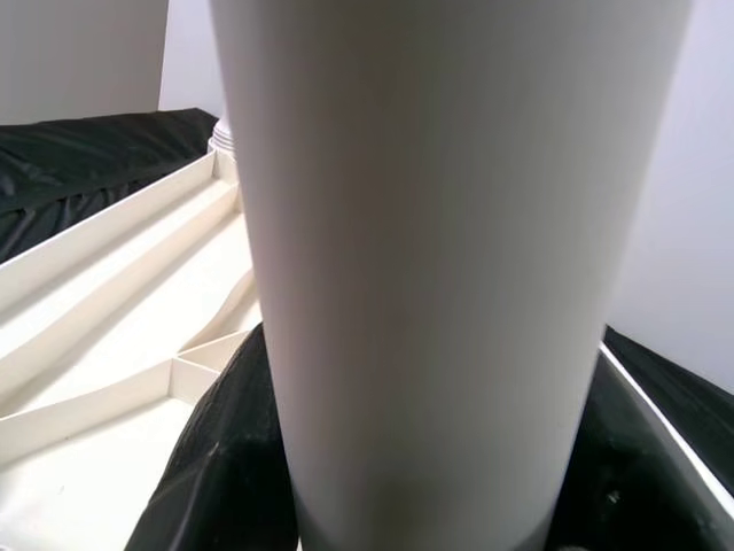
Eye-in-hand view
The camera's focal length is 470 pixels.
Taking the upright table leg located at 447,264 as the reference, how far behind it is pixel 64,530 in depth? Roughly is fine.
Around 142 millimeters
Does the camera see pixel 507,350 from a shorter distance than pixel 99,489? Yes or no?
Yes
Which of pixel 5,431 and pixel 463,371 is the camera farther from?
Pixel 5,431
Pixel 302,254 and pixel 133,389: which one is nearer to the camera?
Pixel 302,254
